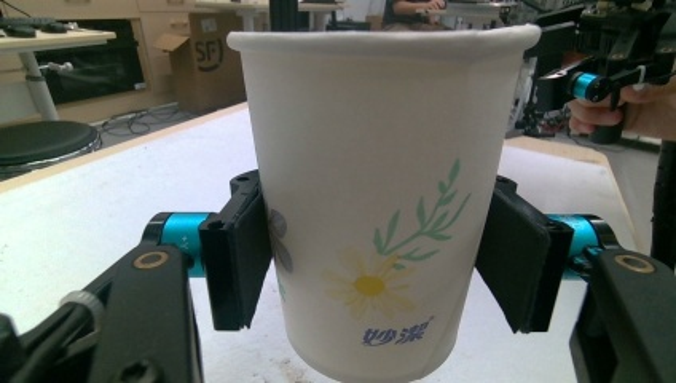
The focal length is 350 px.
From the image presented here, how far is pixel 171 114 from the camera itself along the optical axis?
248.1 cm

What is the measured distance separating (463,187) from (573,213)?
1.086 ft

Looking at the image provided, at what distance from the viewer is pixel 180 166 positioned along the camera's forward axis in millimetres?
370

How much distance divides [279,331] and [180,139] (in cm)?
32.3

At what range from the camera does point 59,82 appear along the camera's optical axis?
2096mm

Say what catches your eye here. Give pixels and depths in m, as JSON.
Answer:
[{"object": "cup", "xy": [375, 198], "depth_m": 0.062}]

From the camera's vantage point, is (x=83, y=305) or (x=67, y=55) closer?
(x=83, y=305)

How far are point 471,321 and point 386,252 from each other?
17.1 cm

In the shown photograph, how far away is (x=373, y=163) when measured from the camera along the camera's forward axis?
6.0 cm

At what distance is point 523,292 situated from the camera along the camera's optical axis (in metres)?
0.068

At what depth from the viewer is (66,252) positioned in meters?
0.245

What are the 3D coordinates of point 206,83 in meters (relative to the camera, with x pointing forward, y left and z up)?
(2.408, 0.921, 0.751)

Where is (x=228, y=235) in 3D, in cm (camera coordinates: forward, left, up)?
(6.6, 2.1, -0.8)

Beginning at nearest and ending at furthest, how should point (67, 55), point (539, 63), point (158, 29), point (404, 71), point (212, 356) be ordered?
point (404, 71)
point (212, 356)
point (539, 63)
point (67, 55)
point (158, 29)

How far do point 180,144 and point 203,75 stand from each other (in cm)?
221.6

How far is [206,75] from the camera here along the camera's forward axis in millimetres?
2389

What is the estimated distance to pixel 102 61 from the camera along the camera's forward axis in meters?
2.263

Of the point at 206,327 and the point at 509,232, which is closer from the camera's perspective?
the point at 509,232
